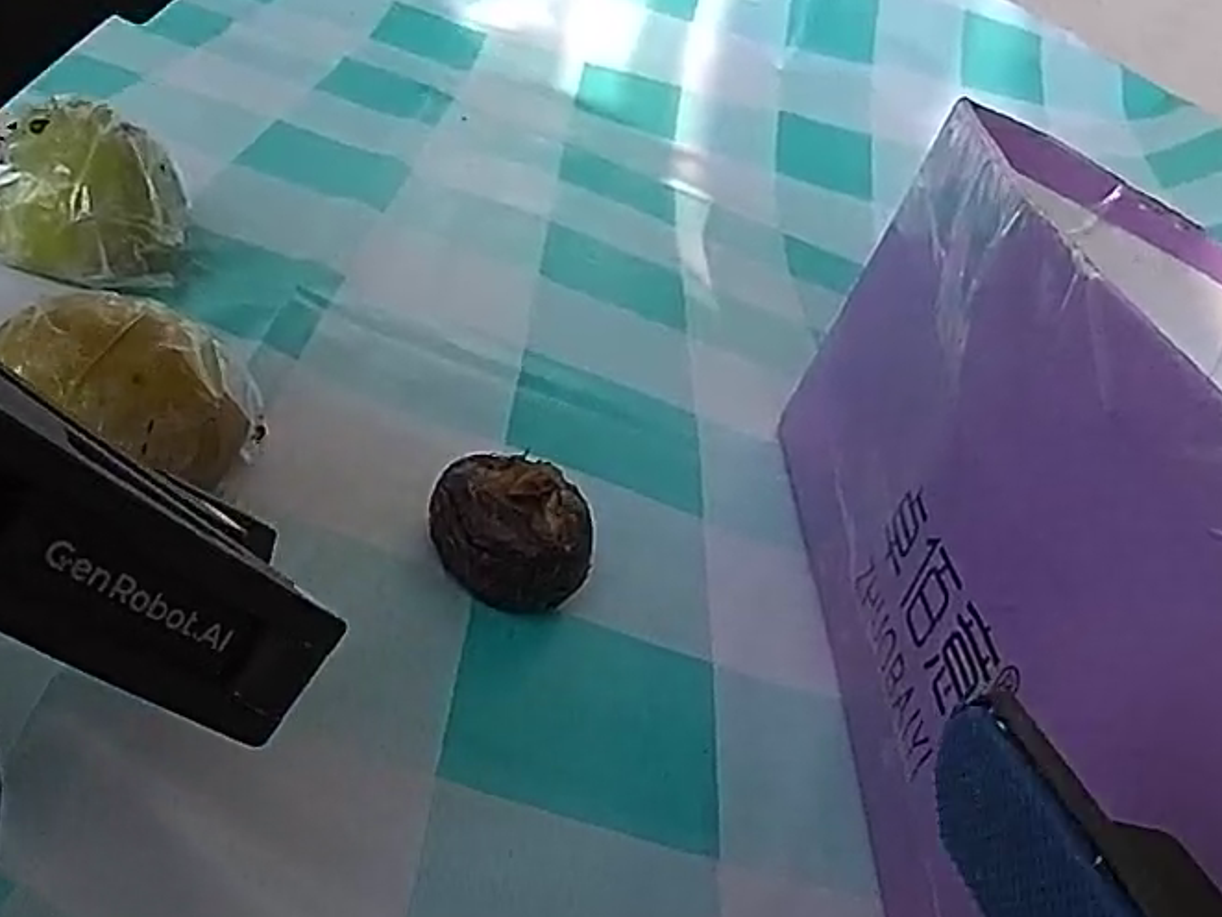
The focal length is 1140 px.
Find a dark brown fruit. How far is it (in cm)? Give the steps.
Pixel: (509, 514)
Edges: (429, 532), (592, 532)
Span in pixels = 592 - 429 = 163 px
True span ~ 3.4 cm
Distance from the camera = focal length * true span / span in pixels = 1140 * 3.4 / 163 = 23.8 cm
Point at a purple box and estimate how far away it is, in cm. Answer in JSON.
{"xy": [1104, 464], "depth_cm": 16.8}
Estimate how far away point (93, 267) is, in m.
0.281
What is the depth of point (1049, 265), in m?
0.197
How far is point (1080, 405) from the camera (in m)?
0.178
